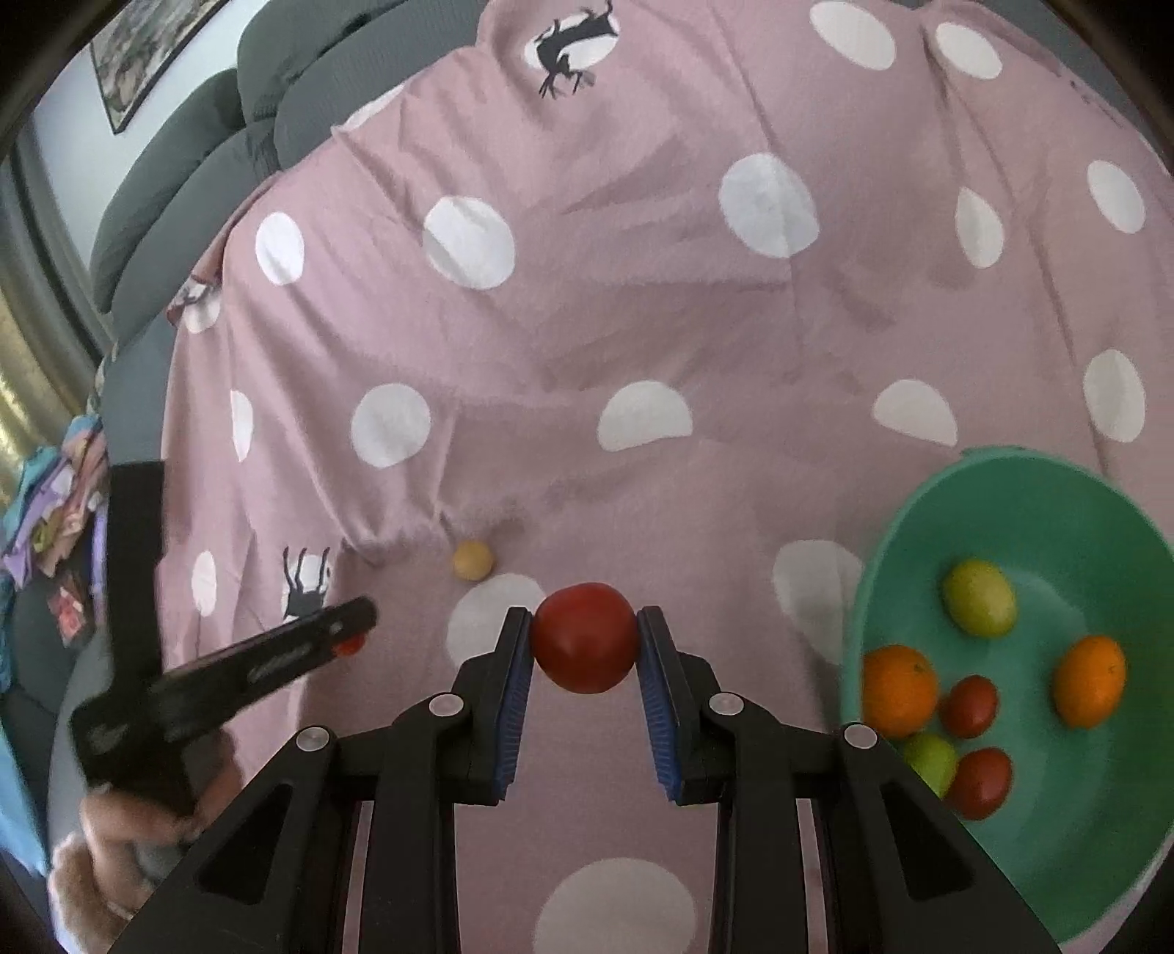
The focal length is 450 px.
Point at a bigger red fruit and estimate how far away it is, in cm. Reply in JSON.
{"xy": [585, 637], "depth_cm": 10.6}
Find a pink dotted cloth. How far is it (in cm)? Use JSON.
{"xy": [658, 329], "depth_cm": 28.9}
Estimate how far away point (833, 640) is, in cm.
17.1
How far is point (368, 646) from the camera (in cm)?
27.9
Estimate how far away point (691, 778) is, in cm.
6.5
